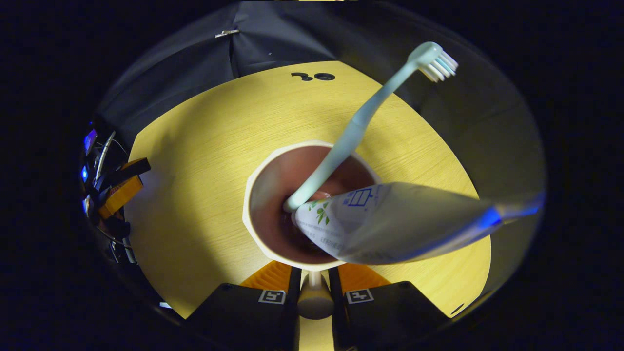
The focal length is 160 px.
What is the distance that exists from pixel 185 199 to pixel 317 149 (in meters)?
0.234

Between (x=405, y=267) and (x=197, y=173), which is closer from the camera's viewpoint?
(x=405, y=267)

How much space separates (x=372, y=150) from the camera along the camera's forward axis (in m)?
0.222

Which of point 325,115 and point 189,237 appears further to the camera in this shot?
point 325,115

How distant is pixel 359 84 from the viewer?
30.2cm

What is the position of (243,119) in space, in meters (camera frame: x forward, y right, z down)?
(0.252, -0.128, -0.127)

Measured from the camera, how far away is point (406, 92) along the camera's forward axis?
25.0cm

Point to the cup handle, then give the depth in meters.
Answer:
[314,297], 0.063 meters

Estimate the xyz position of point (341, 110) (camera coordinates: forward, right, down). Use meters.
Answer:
(0.258, 0.053, -0.144)

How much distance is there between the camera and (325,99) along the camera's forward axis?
27.1cm

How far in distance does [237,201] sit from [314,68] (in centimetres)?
43.7

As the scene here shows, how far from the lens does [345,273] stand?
0.279 feet

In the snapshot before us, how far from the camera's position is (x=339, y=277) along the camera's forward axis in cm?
8.2

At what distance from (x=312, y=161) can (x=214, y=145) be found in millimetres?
217

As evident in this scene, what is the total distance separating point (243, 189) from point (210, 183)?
61mm

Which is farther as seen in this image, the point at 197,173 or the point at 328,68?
the point at 328,68

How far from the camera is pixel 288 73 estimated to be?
0.328 m

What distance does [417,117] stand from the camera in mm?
261
